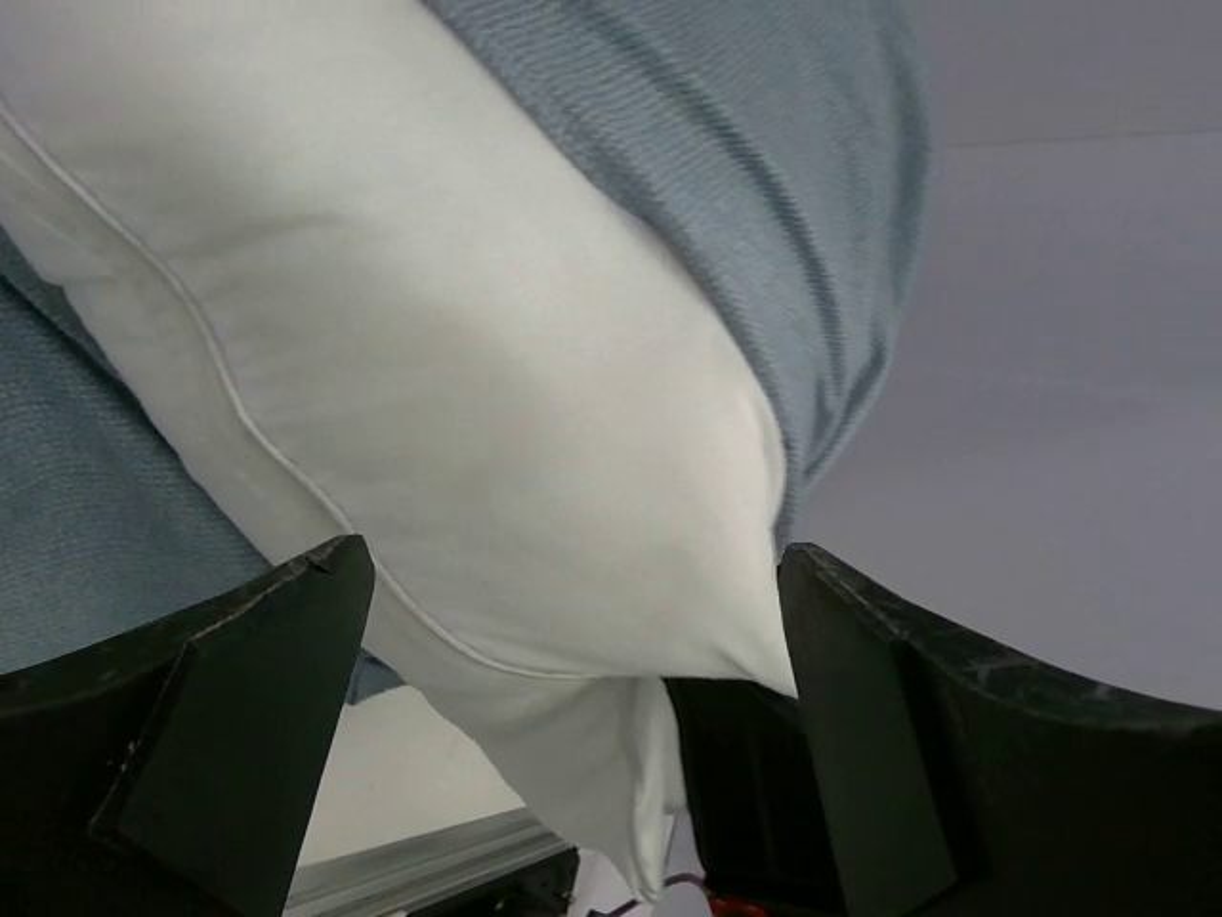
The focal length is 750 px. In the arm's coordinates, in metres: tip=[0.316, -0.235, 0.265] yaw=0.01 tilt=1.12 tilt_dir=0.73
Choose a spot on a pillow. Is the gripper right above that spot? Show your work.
Pillow: pixel (478, 365)
Where the gripper would land: (309, 473)
Gap right in the picture ≈ 0.022 m
Gap up in the picture ≈ 0.029 m
Picture right, in the arm's axes = (cos(yaw), sin(yaw)) = (cos(0.01), sin(0.01)) = (1.000, 0.010)
Picture up, in the arm's axes = (-sin(yaw), cos(yaw)) = (-0.010, 1.000)
Move = gap right × picture right + gap up × picture up = 0.022 × (1.000, 0.010) + 0.029 × (-0.010, 1.000) = (0.022, 0.029) m
Target = tip + move = (0.316, -0.235) + (0.022, 0.029) = (0.338, -0.206) m
Distance to move = √(0.022² + 0.029²) = 0.036 m
Lined up (within 0.02 m)? 0.036 ≥ 0.02, so no
